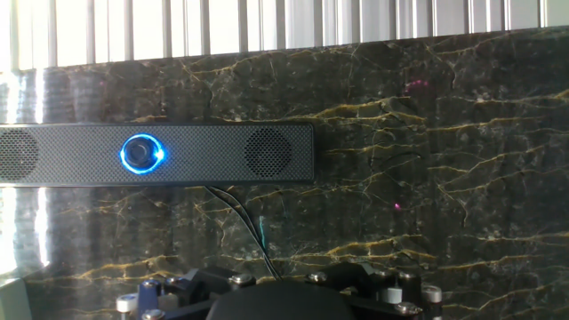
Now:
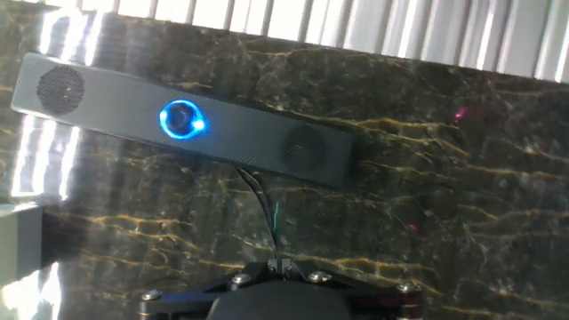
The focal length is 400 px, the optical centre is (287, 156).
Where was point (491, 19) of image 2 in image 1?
out of view
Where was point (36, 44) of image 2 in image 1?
out of view
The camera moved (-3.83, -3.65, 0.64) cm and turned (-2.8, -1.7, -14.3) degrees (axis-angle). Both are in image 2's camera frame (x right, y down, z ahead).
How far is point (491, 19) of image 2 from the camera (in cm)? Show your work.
Match in image 1: out of view, so can't triangulate
Estimated depth ~ 38.6 cm
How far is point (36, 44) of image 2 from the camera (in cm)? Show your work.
Match in image 1: out of view, so can't triangulate
Estimated depth ~ 39.2 cm
